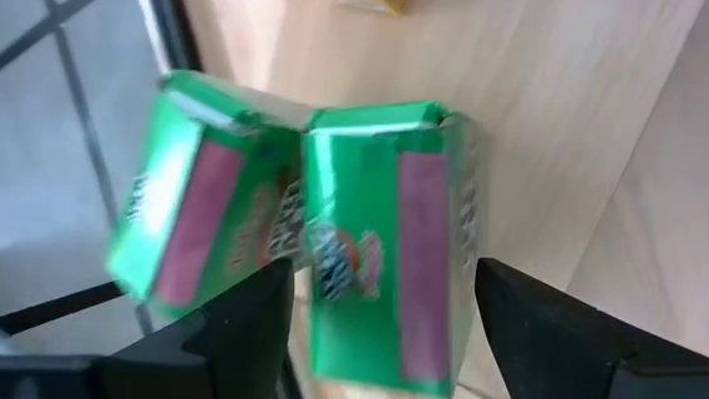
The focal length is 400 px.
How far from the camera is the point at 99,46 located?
1579 mm

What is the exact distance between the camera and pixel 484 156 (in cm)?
20.6

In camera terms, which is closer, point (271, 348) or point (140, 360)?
point (140, 360)

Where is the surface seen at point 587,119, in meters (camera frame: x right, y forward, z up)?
(0.108, 0.187, 0.037)

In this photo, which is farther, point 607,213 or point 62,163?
point 62,163

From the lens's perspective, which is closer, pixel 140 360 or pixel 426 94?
pixel 140 360

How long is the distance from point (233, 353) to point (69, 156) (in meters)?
2.064

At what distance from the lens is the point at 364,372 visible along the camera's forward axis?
107 millimetres

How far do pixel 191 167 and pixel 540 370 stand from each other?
0.333 ft

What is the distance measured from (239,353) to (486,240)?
0.549 feet

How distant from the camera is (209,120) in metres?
0.116

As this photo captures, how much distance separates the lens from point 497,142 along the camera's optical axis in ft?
0.664

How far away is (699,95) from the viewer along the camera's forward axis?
205mm

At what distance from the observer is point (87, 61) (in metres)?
1.615

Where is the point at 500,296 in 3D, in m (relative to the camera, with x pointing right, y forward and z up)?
(0.033, 0.091, -0.022)

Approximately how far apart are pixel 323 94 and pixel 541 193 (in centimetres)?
13.0

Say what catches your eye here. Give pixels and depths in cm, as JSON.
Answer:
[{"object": "green boxes", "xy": [383, 248], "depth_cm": 10.1}]

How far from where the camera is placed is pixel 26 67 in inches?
70.14
